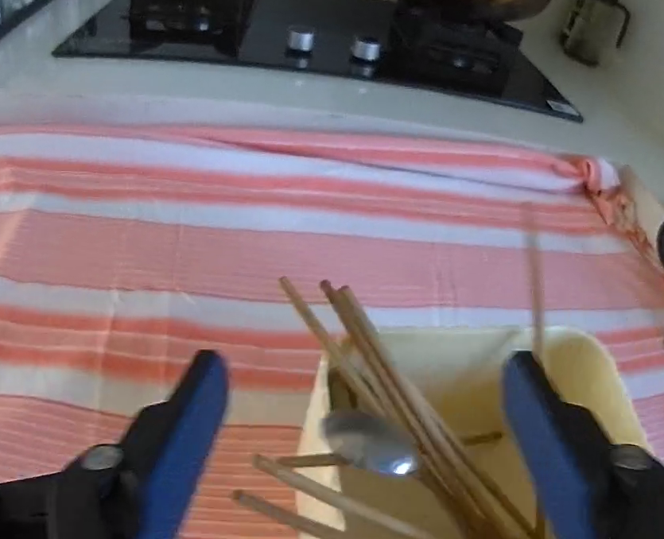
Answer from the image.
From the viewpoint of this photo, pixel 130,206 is 43 centimetres away.
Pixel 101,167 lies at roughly 45 centimetres from the camera.
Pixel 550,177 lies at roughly 55 centimetres from the camera.
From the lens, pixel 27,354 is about 30 centimetres away.
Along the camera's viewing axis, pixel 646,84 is 77 centimetres out.
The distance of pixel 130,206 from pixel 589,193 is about 55 centimetres.
